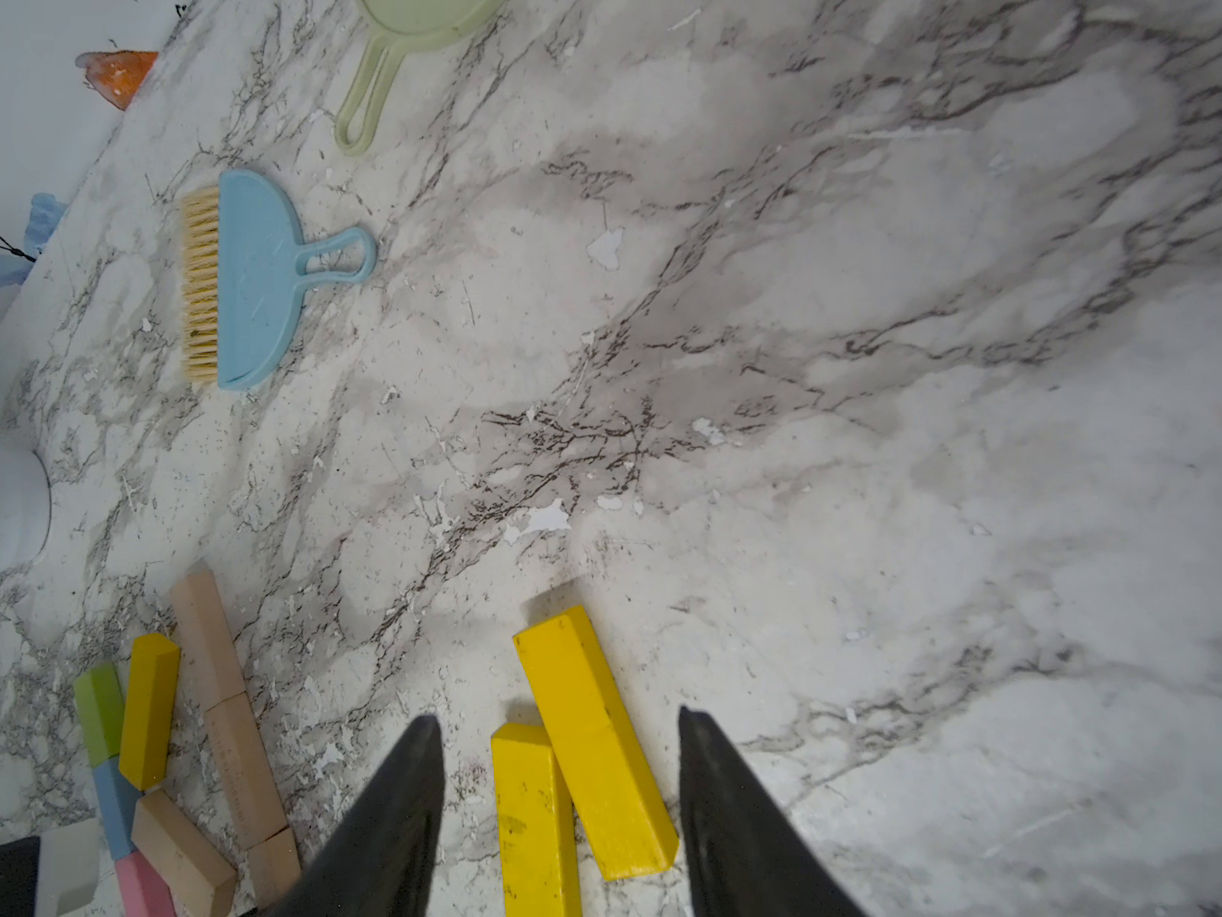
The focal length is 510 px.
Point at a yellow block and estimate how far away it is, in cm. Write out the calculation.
Pixel: (586, 717)
Opposite edges: (559, 763), (634, 733)
Size in the image = √((634 - 559)² + (763 - 733)²) = 81 px
Physical size ≈ 3.2 cm
Distance = focal length · physical size / size in the image = 510 · 3.2 / 81 = 20.1 cm
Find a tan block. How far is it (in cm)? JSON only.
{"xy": [204, 635], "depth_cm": 30.8}
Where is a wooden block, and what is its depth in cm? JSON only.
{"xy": [535, 807], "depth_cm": 20.8}
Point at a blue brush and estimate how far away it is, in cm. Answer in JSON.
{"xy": [245, 253], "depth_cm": 30.2}
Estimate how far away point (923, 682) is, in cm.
16.3
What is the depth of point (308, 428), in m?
0.289
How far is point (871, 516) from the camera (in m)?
0.170
